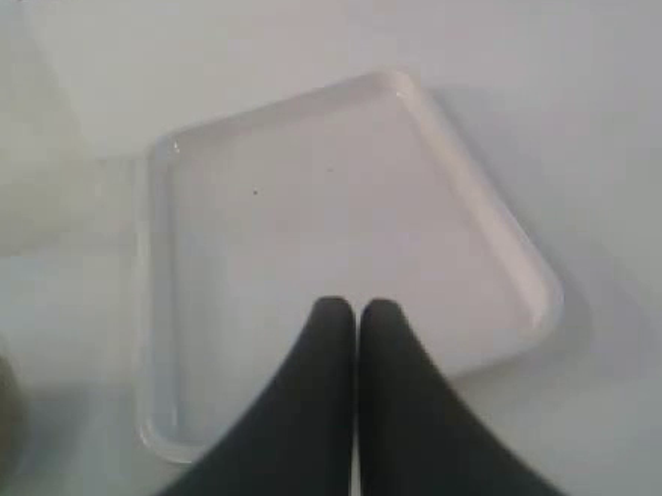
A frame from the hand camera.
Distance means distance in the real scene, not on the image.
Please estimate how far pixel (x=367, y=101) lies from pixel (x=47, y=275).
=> It comes to 22.0 cm.
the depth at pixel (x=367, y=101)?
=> About 48.1 cm.
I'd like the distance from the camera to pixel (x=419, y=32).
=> Depth: 53.0 cm.
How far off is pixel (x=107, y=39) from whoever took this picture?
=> 60.7 cm or so.
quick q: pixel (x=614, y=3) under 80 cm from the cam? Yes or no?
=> yes
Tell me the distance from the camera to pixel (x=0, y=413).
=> I'd say 33.1 cm.
